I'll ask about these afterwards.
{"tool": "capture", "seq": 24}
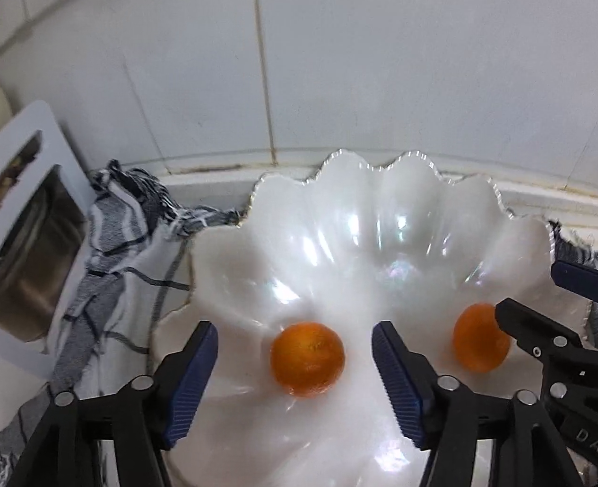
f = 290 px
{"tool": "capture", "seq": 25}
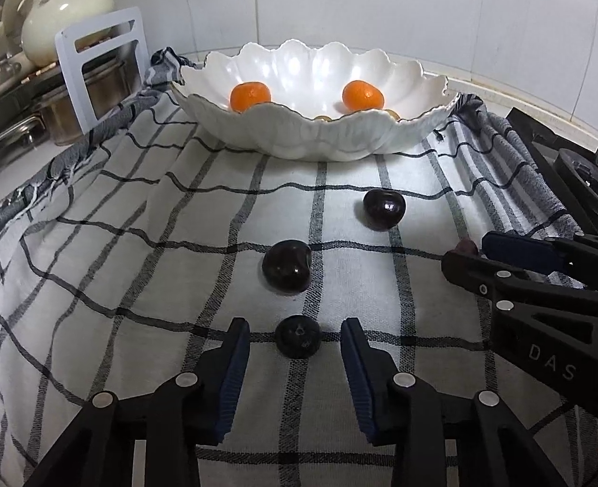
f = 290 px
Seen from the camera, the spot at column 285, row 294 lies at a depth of 15.8 centimetres.
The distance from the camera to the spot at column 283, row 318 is 14.9 centimetres.
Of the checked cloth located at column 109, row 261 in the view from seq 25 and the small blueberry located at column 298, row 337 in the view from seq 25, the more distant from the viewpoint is the checked cloth.
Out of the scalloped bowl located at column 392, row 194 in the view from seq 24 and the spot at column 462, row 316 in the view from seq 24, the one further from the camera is the scalloped bowl located at column 392, row 194 in the view from seq 24.
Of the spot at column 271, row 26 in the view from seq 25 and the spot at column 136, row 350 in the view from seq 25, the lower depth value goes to the spot at column 136, row 350 in the view from seq 25.
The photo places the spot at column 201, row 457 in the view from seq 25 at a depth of 9.9 centimetres.
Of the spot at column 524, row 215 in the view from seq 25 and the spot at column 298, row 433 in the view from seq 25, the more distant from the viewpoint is the spot at column 524, row 215 in the view from seq 25.
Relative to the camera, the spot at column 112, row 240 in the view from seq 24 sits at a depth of 21.4 centimetres.
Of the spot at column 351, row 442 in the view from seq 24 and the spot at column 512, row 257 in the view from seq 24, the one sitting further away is the spot at column 512, row 257 in the view from seq 24.
